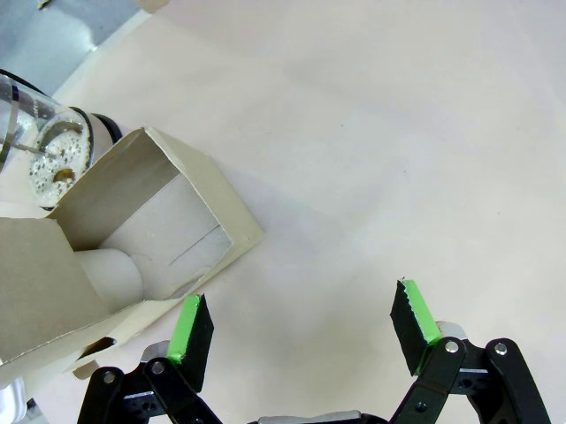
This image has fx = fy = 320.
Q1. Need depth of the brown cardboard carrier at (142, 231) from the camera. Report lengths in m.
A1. Looking through the camera, the brown cardboard carrier at (142, 231) is about 0.265m away.

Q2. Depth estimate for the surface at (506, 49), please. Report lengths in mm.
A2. In this image, the depth of the surface at (506, 49) is roughly 218mm.

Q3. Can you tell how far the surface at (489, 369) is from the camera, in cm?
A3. The camera sees the surface at (489, 369) at a depth of 7.7cm.

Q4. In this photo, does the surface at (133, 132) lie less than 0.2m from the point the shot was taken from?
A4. Yes.

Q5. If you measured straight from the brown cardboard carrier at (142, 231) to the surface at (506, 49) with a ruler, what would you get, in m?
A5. The direct distance between the brown cardboard carrier at (142, 231) and the surface at (506, 49) works out to 0.376m.

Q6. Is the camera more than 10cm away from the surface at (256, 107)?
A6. Yes.

